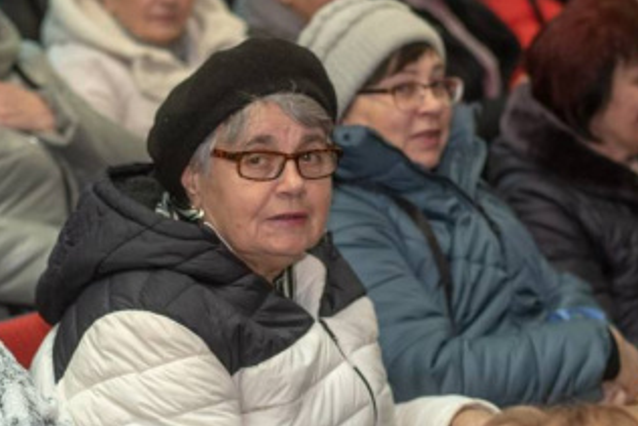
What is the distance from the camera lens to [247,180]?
92.8 inches

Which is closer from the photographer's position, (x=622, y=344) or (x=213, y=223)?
(x=213, y=223)

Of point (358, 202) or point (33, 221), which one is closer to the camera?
point (358, 202)

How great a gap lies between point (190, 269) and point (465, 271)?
2.95 feet

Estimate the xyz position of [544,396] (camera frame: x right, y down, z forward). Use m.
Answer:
(0.40, 0.33, 2.86)

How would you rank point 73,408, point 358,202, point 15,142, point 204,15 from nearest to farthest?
point 73,408 < point 358,202 < point 15,142 < point 204,15

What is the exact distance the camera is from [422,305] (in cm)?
288

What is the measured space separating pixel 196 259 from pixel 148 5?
199 cm

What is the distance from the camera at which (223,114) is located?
238cm

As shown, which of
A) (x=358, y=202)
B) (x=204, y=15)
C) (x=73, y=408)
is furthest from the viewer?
(x=204, y=15)

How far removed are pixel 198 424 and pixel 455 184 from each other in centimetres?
110

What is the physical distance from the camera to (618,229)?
336cm

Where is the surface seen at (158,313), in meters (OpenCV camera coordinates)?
(-0.22, 0.14, 2.23)

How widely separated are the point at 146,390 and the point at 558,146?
147 cm

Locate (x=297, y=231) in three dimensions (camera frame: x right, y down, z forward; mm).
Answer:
(-31, 27, 2377)

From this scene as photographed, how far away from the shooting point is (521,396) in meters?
2.85

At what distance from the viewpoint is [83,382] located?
2.26 metres

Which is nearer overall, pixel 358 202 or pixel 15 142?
pixel 358 202

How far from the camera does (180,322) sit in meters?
2.24

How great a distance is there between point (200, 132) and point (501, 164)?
3.96 feet

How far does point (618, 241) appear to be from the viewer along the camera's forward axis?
3.35 m

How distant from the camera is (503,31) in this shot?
17.5 feet

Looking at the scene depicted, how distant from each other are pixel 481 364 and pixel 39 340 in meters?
0.78
